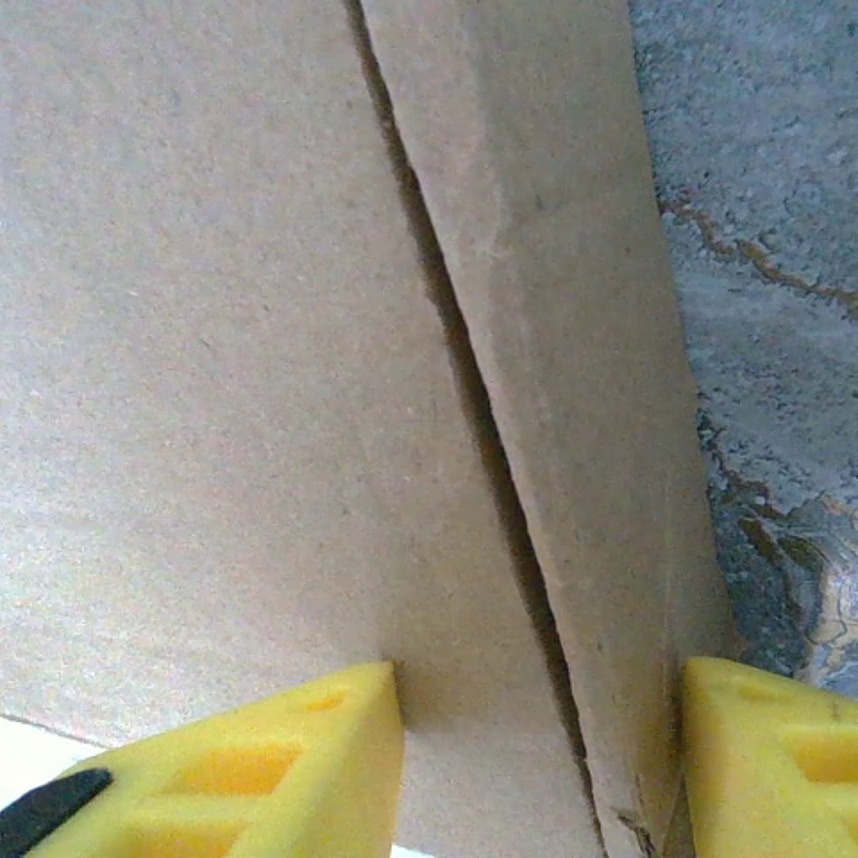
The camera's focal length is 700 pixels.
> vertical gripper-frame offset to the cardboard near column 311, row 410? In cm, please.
up: 3.7 cm
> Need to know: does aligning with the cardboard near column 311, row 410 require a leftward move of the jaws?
yes
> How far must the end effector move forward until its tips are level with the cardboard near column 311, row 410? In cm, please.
1.1 cm
